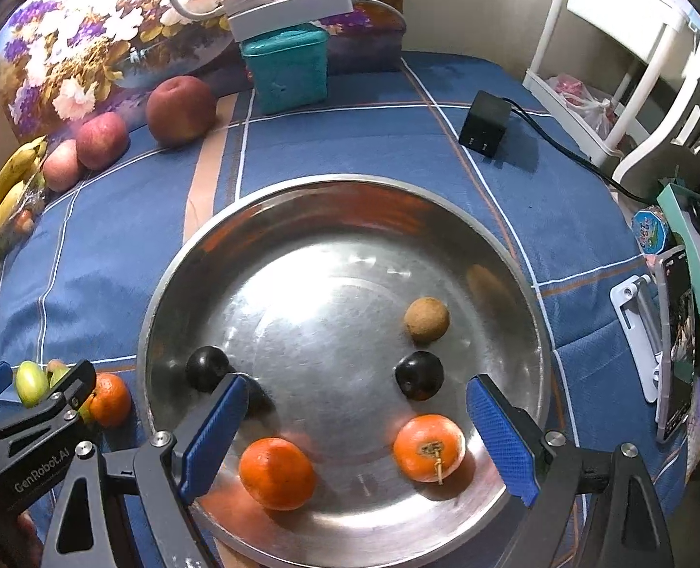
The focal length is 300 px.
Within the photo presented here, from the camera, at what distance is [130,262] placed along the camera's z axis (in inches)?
7.44

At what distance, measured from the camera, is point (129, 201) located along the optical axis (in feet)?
0.714

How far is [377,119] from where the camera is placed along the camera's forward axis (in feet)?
0.830

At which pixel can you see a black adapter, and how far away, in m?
[483, 126], 0.212 m

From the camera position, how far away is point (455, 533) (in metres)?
0.098

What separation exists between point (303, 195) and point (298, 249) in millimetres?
35

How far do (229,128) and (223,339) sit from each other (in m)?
0.212

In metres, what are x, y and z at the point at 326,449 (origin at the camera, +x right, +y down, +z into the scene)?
(-0.013, 0.091, 0.145)

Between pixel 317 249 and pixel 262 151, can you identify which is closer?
pixel 317 249

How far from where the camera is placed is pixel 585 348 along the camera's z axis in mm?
162

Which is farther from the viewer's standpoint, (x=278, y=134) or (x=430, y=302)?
(x=278, y=134)

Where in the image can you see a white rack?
[647,60]

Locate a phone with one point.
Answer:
(676, 341)

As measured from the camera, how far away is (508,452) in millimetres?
70

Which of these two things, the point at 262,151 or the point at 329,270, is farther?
the point at 262,151

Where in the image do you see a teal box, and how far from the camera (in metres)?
(286, 68), 0.219 metres

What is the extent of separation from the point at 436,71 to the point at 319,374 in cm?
38.8

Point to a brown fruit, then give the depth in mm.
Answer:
(427, 319), 153 mm

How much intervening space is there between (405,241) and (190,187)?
18.2cm

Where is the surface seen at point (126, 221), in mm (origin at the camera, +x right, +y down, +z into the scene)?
(-200, -59, 208)

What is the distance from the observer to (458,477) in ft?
0.426

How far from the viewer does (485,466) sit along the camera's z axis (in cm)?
12.6

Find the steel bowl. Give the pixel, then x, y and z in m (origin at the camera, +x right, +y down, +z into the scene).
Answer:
[337,191], at (-0.008, -0.059, 0.182)
